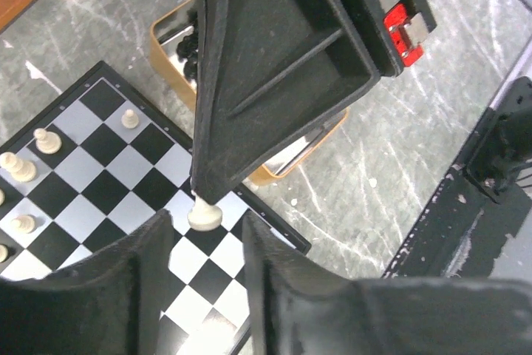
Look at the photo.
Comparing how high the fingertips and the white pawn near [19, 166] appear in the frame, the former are lower.
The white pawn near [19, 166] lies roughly 0.19 meters from the fingertips.
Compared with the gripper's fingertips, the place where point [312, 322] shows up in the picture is lower.
